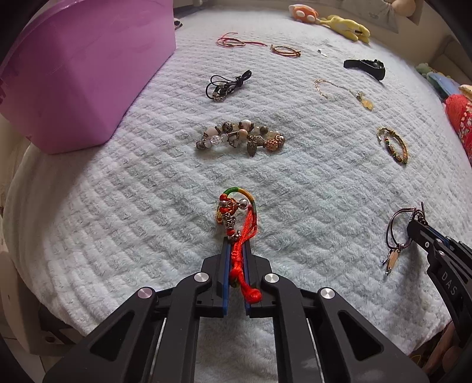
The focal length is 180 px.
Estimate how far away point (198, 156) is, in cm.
16.0
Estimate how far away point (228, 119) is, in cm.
17.8
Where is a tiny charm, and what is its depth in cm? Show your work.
Location: (241, 133)
Edge pixels: (203, 132), (284, 142)
Span in the image = √((284 - 203)² + (142 - 132)²) = 82 px
Actual span ≈ 7.9 cm
Depth = focal length · actual span / span in the image = 180 · 7.9 / 82 = 17.3 cm
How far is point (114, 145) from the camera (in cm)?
17.1
